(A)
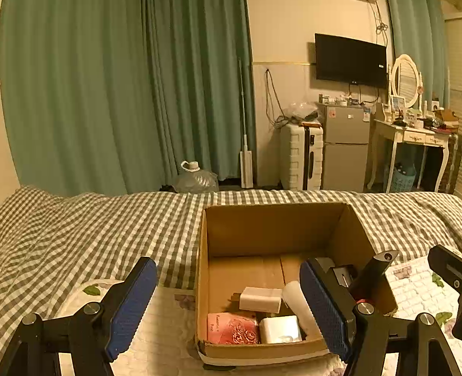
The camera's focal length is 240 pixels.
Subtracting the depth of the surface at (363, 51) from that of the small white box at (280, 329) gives -4.5 feet.
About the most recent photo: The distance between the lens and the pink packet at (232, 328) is 0.9 feet.
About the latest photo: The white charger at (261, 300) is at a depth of 0.9 feet.
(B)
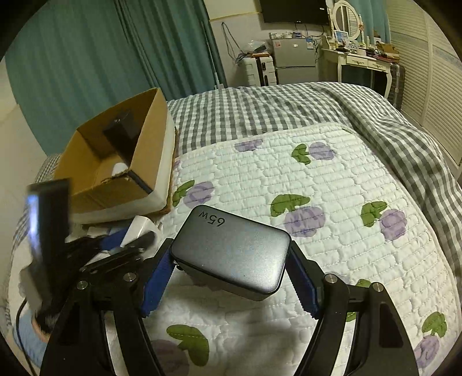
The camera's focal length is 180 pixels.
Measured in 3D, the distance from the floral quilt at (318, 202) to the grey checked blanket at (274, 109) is 0.7 feet.
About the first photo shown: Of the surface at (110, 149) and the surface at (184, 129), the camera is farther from the surface at (184, 129).
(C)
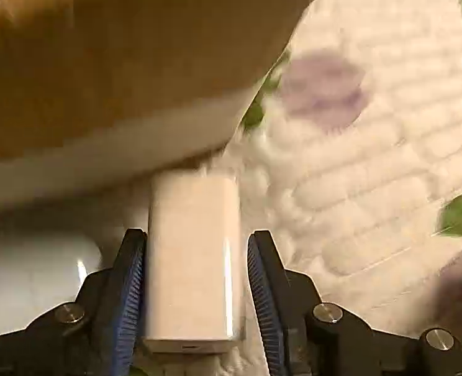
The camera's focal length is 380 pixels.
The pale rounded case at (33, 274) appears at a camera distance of 0.4 feet.
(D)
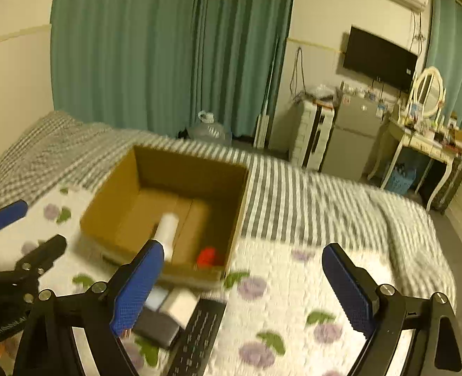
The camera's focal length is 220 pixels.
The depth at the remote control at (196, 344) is 0.7 feet.
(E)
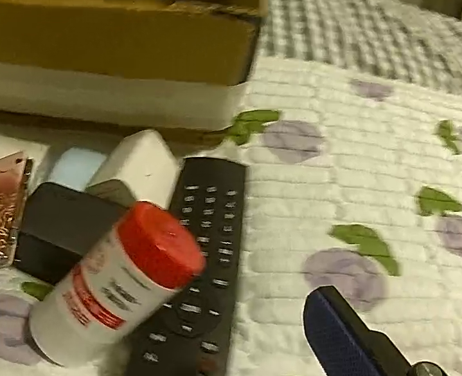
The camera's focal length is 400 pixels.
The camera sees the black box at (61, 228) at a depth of 0.6 feet.
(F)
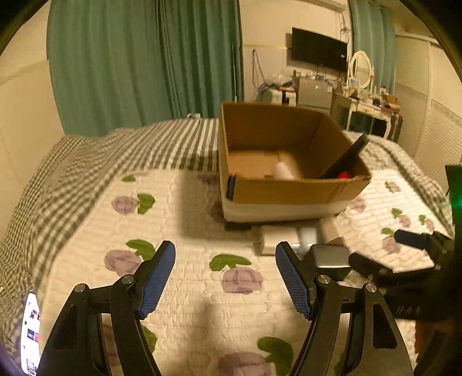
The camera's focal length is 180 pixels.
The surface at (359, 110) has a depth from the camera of 4.4 feet.
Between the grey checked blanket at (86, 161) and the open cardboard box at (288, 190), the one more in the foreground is the open cardboard box.
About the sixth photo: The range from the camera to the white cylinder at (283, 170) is 1.0 feet.
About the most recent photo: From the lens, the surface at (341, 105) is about 5.1 feet away.
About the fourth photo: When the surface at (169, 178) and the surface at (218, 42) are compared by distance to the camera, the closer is the surface at (169, 178).
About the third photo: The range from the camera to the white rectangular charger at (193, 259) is 0.3 feet.
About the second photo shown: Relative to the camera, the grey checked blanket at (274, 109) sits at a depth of 1.0 feet.
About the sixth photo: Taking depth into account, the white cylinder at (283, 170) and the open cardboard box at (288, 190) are 0.4 feet apart.
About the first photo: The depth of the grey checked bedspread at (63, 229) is 1.4 feet.
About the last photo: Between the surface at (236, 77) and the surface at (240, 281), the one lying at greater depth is the surface at (236, 77).
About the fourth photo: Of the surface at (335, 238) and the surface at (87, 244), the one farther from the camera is the surface at (335, 238).
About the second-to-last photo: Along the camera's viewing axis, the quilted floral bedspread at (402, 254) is 0.7 feet out.
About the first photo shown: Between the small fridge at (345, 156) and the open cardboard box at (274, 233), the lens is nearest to the open cardboard box.
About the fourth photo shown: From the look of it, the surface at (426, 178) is 5.5 feet from the camera.
